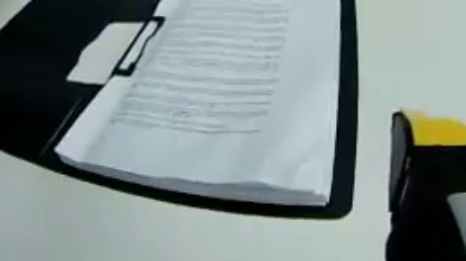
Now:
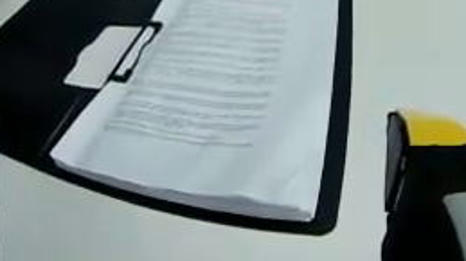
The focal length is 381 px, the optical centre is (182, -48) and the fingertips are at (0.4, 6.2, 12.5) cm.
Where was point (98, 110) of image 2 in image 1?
[103, 104]
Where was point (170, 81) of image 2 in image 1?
[174, 73]
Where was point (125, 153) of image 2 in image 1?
[132, 146]
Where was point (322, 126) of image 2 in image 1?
[331, 111]
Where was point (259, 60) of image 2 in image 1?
[264, 48]
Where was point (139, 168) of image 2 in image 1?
[147, 159]
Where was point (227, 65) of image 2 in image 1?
[232, 55]
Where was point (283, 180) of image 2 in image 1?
[295, 165]
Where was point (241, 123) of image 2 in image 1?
[249, 110]
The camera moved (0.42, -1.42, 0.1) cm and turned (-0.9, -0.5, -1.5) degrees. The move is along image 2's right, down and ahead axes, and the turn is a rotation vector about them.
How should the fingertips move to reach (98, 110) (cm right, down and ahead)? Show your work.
Match in image 1: (103, 104)
Lens distortion: too large to triangulate
Estimated depth ≈ 32.3 cm
Right of the camera ≈ -7.8 cm
Down from the camera ≈ 14.5 cm
From the fingertips = (right, down, depth) - fingertips = (-7.8, 14.5, 32.3) - (0.4, 6.2, 12.5) = (-8.2, 8.3, 19.8) cm
Between the fingers? no
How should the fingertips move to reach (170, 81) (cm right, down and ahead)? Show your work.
Match in image 1: (174, 73)
Lens distortion: too large to triangulate
Estimated depth ≈ 33.7 cm
Right of the camera ≈ -1.2 cm
Down from the camera ≈ 11.9 cm
From the fingertips = (right, down, depth) - fingertips = (-1.2, 11.9, 33.7) - (0.4, 6.2, 12.5) = (-1.6, 5.7, 21.2) cm
Between the fingers? no
